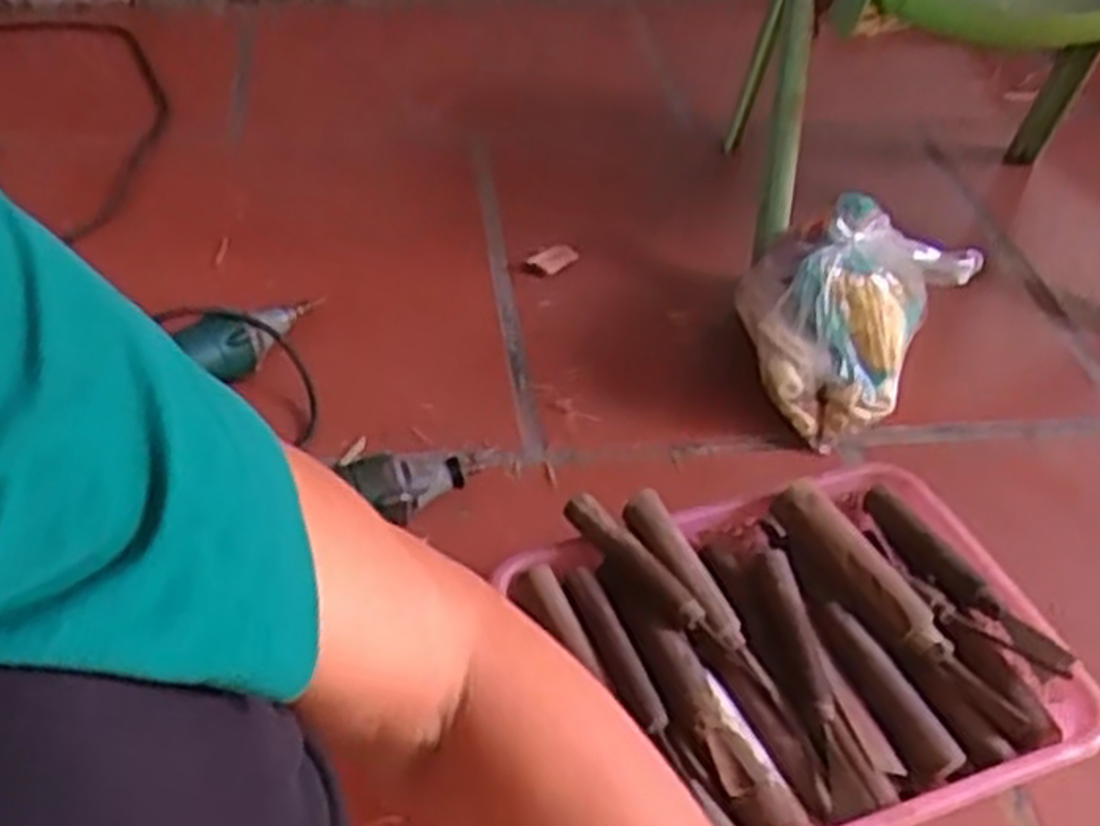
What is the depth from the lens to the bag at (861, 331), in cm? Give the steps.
Edges: (935, 245), (809, 447)
Real span parallel to the image plane ≈ 19.7 cm
Apparent span = √((935 − 809)² + (447 − 245)²) = 238 px
Focal length ≈ 1110 px
Depth = focal length × real span ÷ apparent span = 1110 × 19.7 ÷ 238 = 91.9 cm
